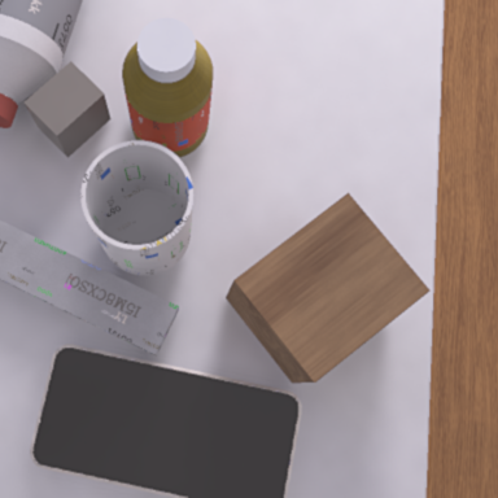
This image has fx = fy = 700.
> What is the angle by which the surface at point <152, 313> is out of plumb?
90°
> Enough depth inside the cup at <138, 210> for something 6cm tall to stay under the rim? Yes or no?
yes
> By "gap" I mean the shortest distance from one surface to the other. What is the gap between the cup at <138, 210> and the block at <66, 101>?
4cm
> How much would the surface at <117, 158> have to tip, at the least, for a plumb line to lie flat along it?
0°
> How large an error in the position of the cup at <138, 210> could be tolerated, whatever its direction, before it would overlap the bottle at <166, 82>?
2cm
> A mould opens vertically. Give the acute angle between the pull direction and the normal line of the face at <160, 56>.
0°
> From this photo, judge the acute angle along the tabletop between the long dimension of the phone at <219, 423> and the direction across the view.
11°
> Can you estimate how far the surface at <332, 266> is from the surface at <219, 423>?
12cm
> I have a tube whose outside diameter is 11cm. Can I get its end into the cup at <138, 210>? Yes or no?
no
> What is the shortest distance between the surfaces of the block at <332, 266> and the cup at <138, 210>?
4cm
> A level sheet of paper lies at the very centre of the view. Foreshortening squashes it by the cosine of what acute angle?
12°
